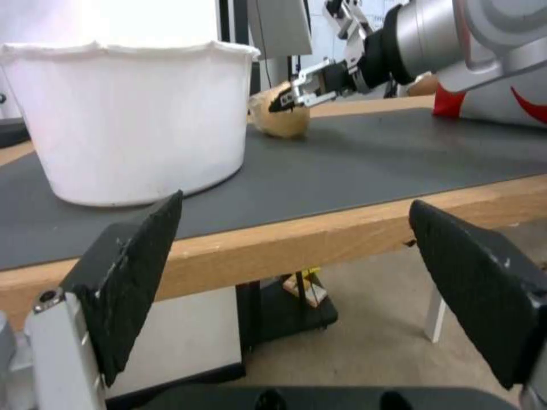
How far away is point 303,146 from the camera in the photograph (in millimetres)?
400

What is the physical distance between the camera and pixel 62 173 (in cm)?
23.5

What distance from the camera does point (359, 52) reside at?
1.150 ft

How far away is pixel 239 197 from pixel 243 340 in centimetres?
94.2

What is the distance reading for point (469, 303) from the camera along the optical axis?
88 millimetres

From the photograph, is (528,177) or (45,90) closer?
(45,90)

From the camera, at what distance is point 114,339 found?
0.078m

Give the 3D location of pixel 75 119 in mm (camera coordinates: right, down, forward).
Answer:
(-150, -49, 207)

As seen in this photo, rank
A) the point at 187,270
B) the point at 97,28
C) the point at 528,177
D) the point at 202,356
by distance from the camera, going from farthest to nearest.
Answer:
the point at 202,356 → the point at 97,28 → the point at 528,177 → the point at 187,270

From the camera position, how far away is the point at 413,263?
1.617 m

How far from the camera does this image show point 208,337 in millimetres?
999

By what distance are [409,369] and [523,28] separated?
1.079m

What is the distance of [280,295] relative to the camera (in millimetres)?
1311

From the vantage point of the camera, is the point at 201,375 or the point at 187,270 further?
the point at 201,375

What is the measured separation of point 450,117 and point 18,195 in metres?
0.678

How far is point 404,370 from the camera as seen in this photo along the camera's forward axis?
107.7 cm

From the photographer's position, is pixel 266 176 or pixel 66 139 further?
pixel 266 176

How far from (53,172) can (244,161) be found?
0.192 metres

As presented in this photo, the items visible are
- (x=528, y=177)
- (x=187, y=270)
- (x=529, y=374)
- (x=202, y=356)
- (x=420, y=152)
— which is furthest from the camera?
(x=202, y=356)

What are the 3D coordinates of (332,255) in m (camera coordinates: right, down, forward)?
(0.047, 0.030, 0.222)

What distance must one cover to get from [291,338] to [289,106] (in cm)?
97.9

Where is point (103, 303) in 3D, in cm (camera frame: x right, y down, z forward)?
(-4.5, 2.0, 7.3)

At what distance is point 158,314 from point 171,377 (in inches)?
8.34
